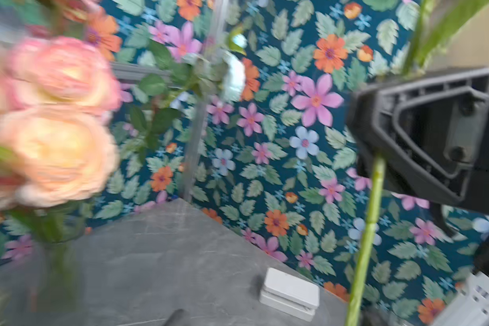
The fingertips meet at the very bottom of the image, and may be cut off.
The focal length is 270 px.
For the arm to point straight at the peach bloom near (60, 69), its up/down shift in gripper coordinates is 2.3 inches up.
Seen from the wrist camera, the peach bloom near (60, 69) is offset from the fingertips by 6.9 inches left.
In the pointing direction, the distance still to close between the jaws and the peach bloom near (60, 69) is 6.4 inches.
